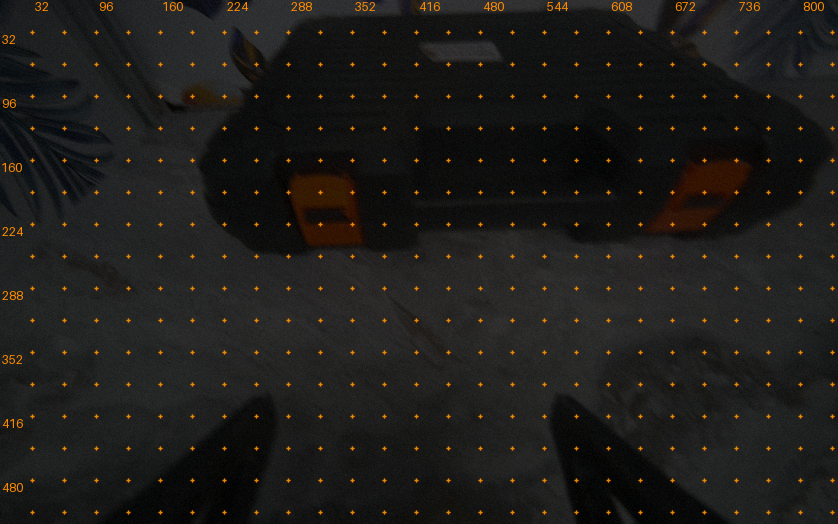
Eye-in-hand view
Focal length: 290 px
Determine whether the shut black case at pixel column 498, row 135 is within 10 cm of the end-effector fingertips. Nope
